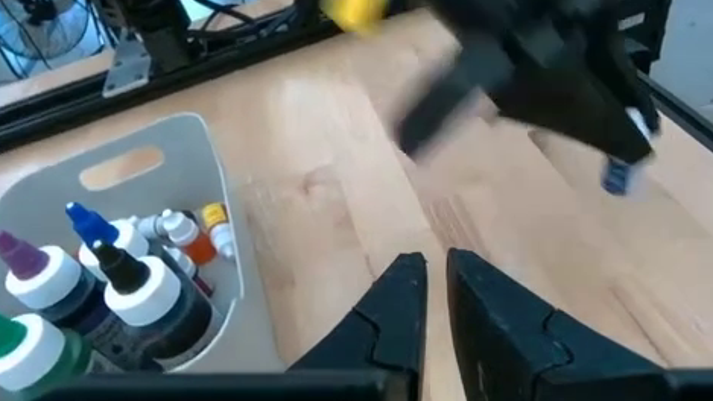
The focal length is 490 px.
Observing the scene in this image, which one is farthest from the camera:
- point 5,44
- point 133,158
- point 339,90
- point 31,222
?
point 5,44

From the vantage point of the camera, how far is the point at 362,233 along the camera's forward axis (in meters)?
0.331

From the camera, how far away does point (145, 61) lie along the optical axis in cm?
54.7

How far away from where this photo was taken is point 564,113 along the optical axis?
0.732 feet

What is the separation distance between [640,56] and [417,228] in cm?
24.7

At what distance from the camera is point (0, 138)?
527 millimetres

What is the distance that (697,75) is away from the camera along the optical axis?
1.420 meters

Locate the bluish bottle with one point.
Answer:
(617, 178)

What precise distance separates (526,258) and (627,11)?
45.7 cm

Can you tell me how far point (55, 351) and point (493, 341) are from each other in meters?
0.211

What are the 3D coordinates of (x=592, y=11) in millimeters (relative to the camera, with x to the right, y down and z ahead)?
(107, -86, 214)

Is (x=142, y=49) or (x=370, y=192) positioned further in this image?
(x=142, y=49)

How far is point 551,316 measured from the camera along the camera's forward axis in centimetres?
7.2

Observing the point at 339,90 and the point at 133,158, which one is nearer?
the point at 133,158

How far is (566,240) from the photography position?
0.932ft

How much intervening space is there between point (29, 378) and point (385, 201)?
21.6 centimetres

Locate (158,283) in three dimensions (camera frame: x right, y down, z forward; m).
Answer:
(-0.083, 0.035, 0.215)

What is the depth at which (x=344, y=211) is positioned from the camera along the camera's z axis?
1.145 ft
